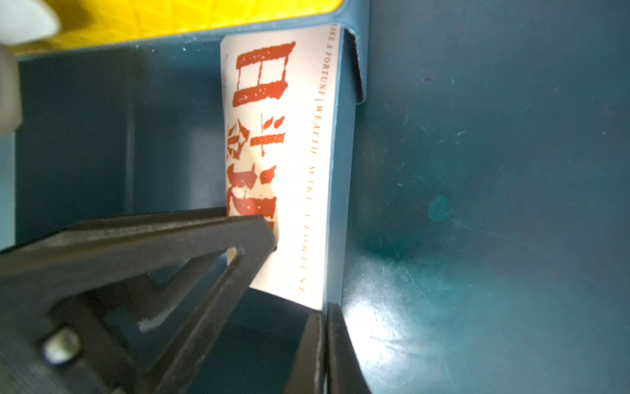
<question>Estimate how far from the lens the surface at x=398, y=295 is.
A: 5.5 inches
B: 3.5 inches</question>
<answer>A</answer>
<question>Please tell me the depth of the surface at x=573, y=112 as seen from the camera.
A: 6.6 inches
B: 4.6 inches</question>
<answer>B</answer>
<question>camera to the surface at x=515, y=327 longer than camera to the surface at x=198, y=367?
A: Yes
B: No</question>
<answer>A</answer>
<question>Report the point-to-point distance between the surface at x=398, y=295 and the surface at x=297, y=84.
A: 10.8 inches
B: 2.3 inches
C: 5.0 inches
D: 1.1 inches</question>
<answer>C</answer>
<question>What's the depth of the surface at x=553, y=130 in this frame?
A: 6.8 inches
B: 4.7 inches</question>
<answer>B</answer>
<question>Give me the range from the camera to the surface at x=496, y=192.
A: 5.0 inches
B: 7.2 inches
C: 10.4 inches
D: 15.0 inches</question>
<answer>A</answer>
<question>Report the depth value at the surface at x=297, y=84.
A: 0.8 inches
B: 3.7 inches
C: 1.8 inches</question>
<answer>B</answer>
